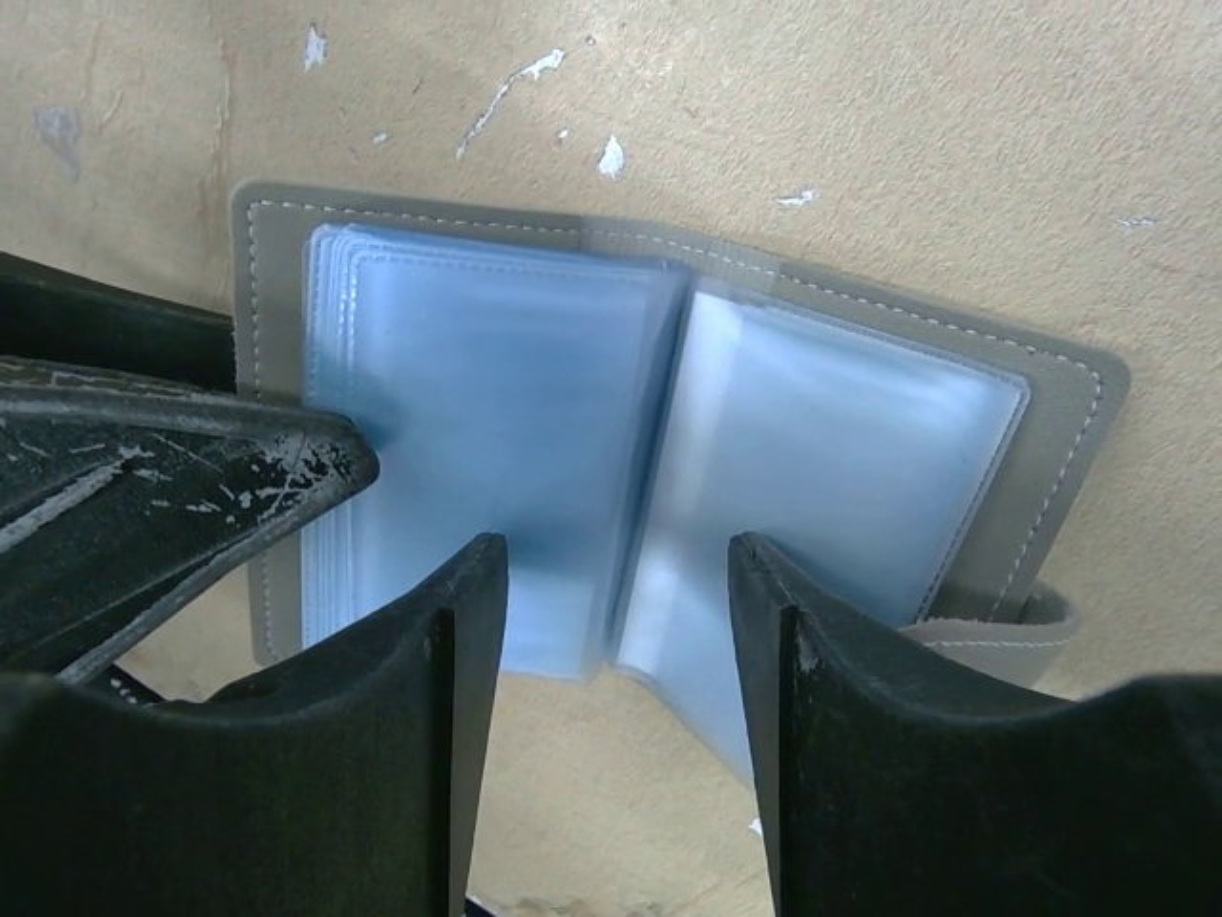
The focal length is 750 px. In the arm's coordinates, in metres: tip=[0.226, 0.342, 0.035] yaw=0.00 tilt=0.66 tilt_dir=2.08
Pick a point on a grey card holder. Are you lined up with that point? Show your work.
Grey card holder: at (760, 310)
Spot straight below the gripper: (623, 542)
Gap right in the picture: about 0.023 m
Gap up in the picture: about 0.046 m
Picture right, in the arm's axes = (cos(yaw), sin(yaw)) = (cos(0.00), sin(0.00)) = (1.000, 0.000)
Picture up, in the arm's axes = (-sin(yaw), cos(yaw)) = (0.000, 1.000)
Move = gap right * picture right + gap up * picture up = 0.023 * (1.000, 0.000) + 0.046 * (0.000, 1.000) = (0.023, 0.046) m
Target = tip + move = (0.226, 0.342) + (0.023, 0.046) = (0.249, 0.388) m
Distance to move = sqrt(0.023^2 + 0.046^2) = 0.051 m
Lined up (within 0.02 m)? 0.051 >= 0.02, so no
